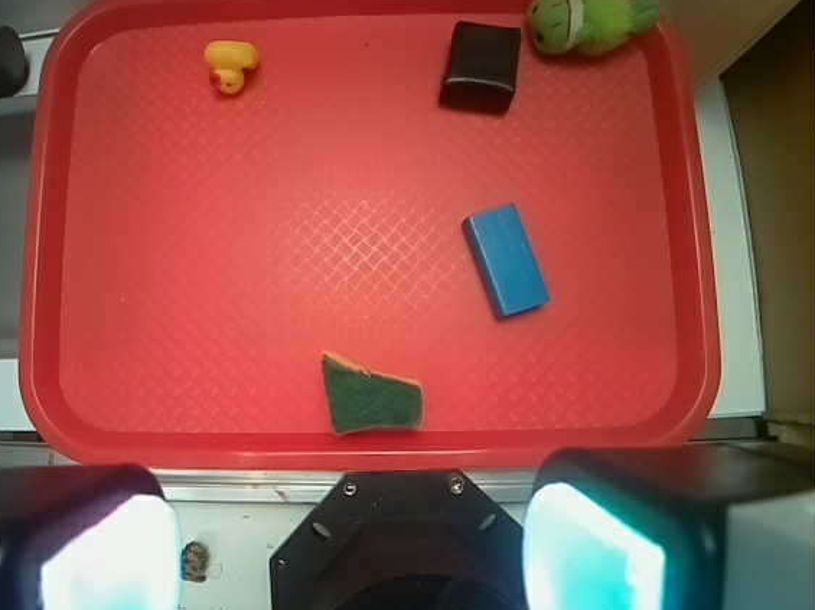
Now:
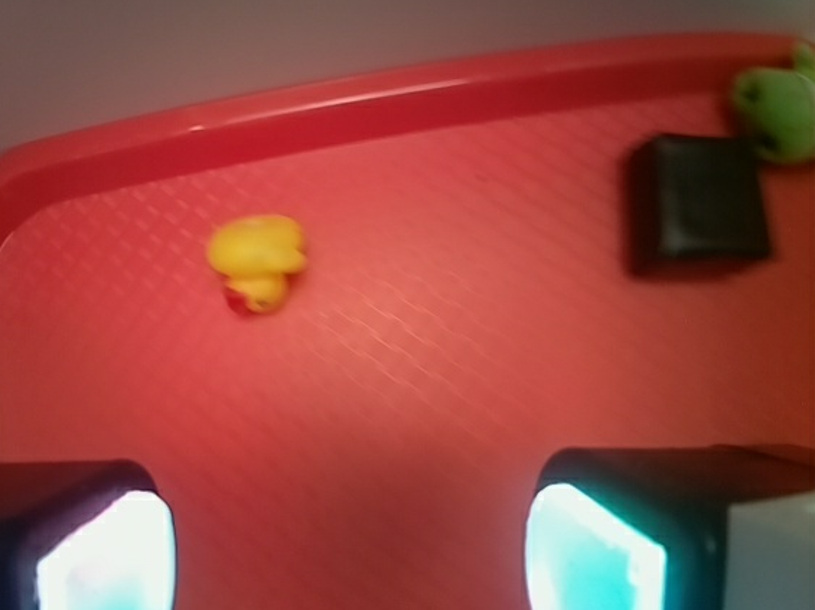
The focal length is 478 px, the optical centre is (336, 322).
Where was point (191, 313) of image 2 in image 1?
[191, 95]
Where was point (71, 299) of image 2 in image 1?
[126, 81]
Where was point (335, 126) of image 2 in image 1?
[288, 5]
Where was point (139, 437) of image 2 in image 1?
[150, 156]
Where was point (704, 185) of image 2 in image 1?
[480, 50]
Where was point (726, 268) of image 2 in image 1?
[503, 110]
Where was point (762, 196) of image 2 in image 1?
[517, 60]
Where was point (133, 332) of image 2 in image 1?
[157, 101]
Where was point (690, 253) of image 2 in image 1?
[464, 85]
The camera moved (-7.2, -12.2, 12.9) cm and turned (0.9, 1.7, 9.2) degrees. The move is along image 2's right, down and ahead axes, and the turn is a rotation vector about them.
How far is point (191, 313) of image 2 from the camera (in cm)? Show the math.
Match in image 1: (191, 95)
Lens distortion: small
Corrected for the turn = (191, 95) rotated by (-0.9, -1.7, -9.2) degrees = (142, 129)
Shift in y = 129 − 313 = -184 px
Pixels from centre = 129 − 322 = -193 px
Depth = (focal length × move down − pixels from centre × move ahead) ÷ shift = (478 × (-12.2) − (-193) × 12.9) ÷ (-184) = (-5831.6 − (-2489.7)) ÷ (-184) = -3341.9 ÷ (-184) = 18.2 cm
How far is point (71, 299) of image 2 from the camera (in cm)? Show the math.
Match in image 1: (126, 81)
Lens distortion: too large to triangulate
Estimated depth ≈ 17.6 cm
